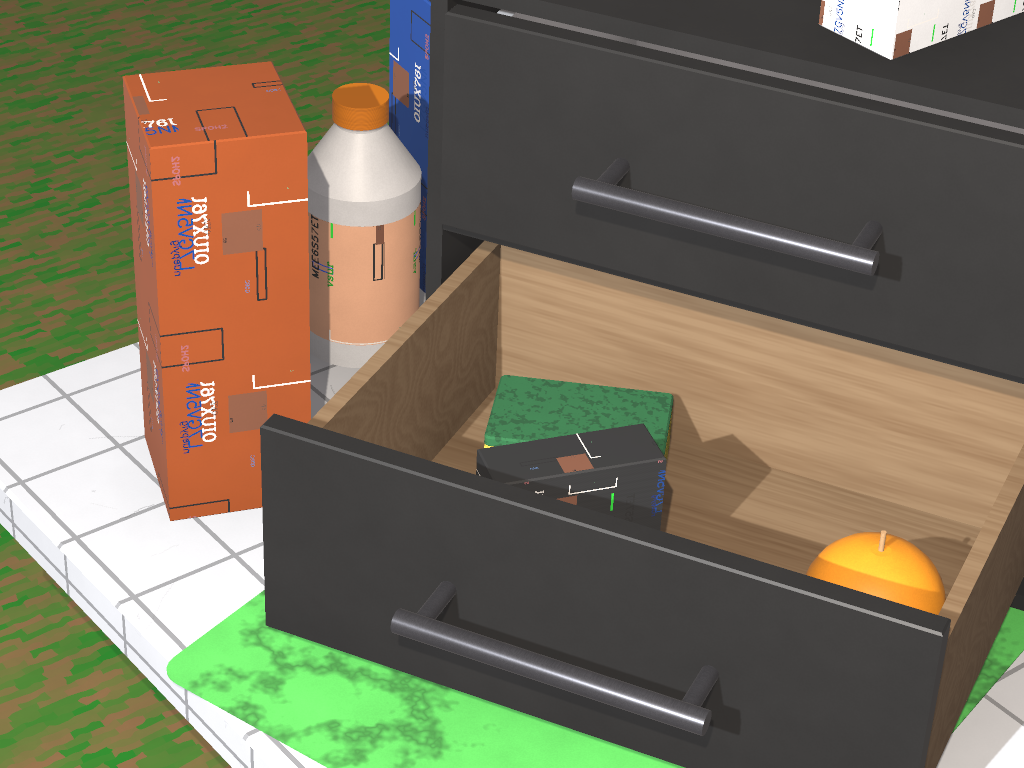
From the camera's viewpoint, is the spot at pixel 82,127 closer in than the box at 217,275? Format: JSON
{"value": false}

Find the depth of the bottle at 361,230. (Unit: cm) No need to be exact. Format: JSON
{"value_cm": 124}

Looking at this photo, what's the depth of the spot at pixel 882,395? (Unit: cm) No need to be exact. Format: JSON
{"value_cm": 115}

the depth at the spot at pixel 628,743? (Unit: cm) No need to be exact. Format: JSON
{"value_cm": 102}

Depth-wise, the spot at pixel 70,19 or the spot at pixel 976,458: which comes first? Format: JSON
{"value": "spot at pixel 976,458"}

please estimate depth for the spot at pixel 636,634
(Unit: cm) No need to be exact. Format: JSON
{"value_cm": 99}

